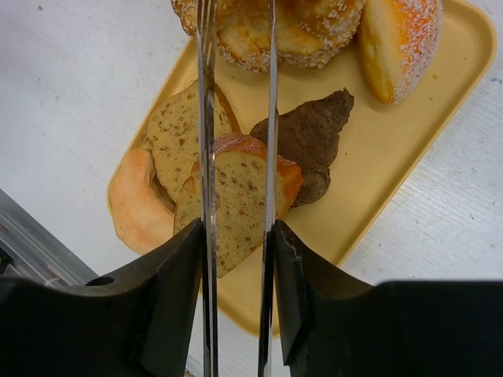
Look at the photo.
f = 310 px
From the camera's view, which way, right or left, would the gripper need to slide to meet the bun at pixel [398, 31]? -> Right.
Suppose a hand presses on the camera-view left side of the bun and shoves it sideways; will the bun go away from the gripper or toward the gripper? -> Away from the gripper.
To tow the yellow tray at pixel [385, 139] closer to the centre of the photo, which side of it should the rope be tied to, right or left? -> Left.
